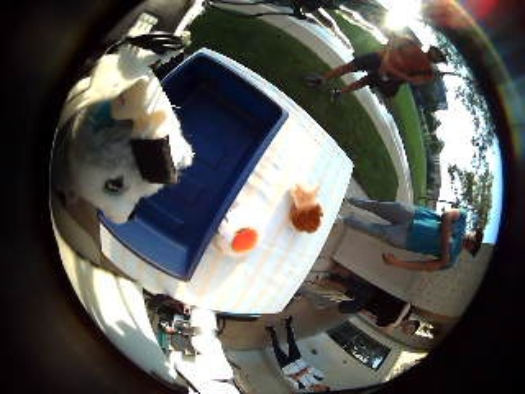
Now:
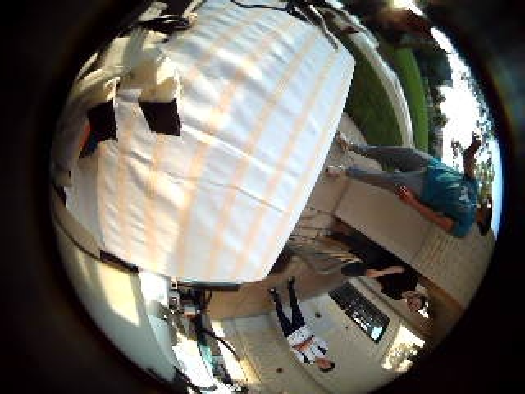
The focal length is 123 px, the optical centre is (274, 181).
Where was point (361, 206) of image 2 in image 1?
[357, 251]
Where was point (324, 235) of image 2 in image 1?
[322, 277]
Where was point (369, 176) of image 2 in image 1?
[363, 227]
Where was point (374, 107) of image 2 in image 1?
[371, 158]
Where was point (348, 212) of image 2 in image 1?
[345, 256]
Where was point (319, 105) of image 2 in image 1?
[324, 218]
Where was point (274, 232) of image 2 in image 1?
[293, 285]
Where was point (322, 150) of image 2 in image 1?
[323, 241]
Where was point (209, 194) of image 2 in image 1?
[266, 271]
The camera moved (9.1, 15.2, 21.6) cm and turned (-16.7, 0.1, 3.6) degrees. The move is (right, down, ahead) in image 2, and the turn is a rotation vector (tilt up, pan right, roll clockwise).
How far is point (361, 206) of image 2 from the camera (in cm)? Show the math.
In image 1: (357, 251)
Lens distortion: too large to triangulate
Depth ≈ 132.9 cm
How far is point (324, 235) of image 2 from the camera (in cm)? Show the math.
In image 1: (322, 277)
Lens distortion: too large to triangulate
Depth ≈ 169.1 cm
